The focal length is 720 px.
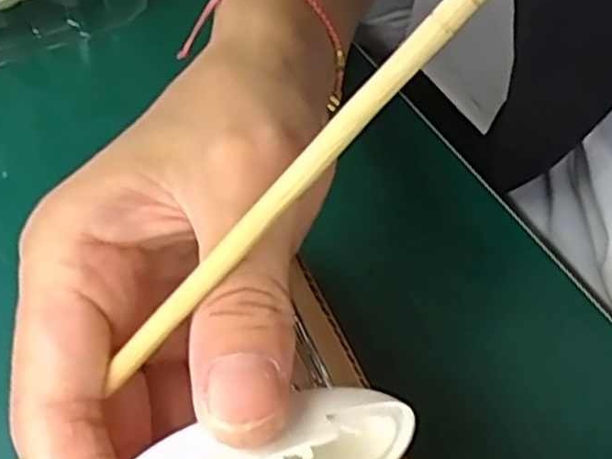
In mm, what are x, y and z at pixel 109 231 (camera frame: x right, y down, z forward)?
(-44, 0, 162)

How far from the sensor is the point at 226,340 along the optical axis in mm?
142

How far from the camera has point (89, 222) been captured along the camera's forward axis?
161mm

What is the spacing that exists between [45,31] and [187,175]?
0.197 m

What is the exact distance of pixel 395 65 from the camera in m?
0.127

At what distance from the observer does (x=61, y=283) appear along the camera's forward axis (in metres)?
0.157

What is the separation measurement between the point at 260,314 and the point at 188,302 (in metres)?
0.016

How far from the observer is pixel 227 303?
0.478ft

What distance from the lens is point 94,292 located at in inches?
6.29

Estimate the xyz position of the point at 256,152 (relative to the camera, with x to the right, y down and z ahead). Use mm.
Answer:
(-11, -16, 152)

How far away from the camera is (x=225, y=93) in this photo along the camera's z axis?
0.170 metres

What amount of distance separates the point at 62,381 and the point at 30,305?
18 mm

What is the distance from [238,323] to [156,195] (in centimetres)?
4.0

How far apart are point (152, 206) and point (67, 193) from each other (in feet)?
0.067

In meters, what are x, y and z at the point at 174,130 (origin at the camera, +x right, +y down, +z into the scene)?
(-0.031, -0.024, 0.169)

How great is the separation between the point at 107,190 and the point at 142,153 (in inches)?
0.47

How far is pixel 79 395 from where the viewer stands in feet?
0.493

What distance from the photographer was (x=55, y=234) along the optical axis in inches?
6.27
